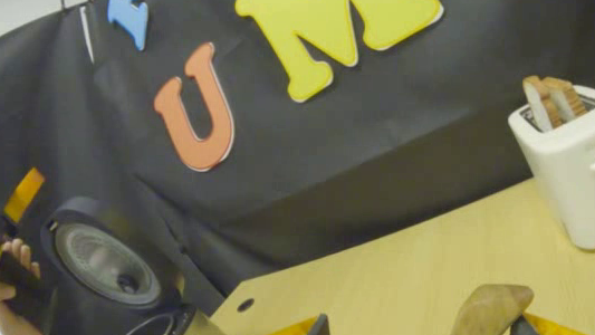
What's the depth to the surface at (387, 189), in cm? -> 68.5 cm.
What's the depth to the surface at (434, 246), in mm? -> 562 mm.
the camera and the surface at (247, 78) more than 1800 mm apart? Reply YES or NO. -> NO.
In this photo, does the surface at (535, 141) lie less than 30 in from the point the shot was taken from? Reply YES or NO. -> YES.
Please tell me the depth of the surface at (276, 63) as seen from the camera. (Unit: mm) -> 727 mm.
